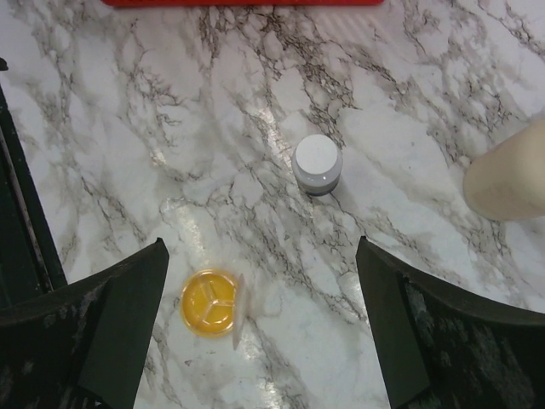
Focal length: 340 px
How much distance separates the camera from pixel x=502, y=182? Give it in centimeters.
Around 28.8 cm.
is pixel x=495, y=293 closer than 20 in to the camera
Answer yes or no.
yes
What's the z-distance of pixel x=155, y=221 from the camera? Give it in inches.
The camera is 16.3 in from pixel x=155, y=221.
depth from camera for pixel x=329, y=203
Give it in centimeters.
That's 38.7 cm.
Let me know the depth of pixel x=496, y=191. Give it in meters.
Looks like 0.302 m.
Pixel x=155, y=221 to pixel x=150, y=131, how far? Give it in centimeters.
Estimated: 11.9 cm.
